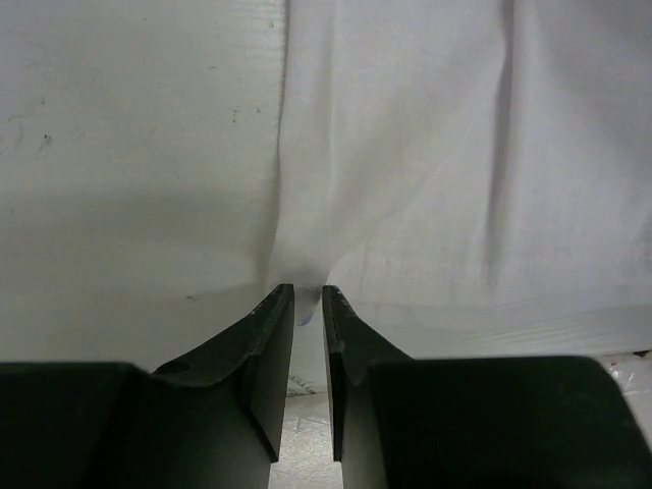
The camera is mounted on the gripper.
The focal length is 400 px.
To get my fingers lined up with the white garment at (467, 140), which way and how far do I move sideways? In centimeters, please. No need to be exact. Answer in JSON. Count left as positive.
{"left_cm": -7}
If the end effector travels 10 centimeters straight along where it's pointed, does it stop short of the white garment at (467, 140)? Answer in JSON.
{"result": false}
